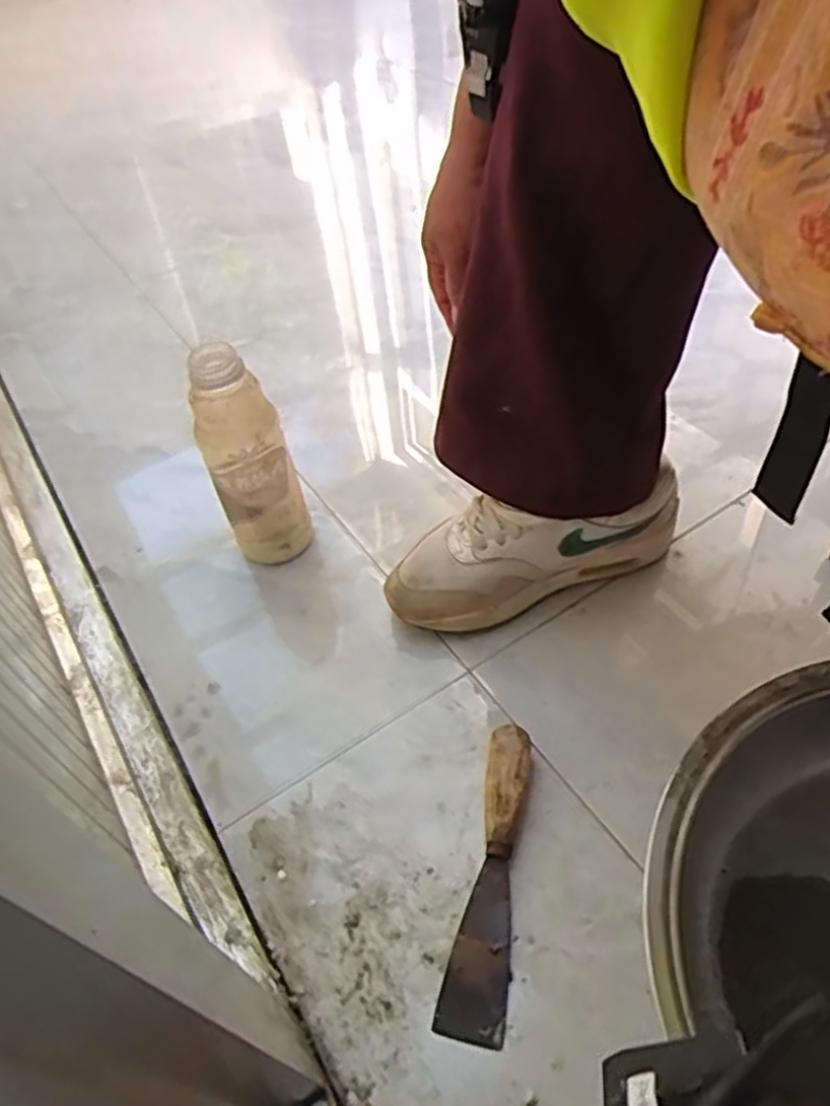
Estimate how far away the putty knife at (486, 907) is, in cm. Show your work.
Edge pixels: (527, 733), (466, 1045)
Real size across the view ~ 19.3 cm
Apparent size = sqrt((527 - 466)**2 + (1045 - 733)**2) = 318 px
Focal length ~ 730 px
Distance = focal length * real size / apparent size = 730 * 19.3 / 318 = 44.3 cm
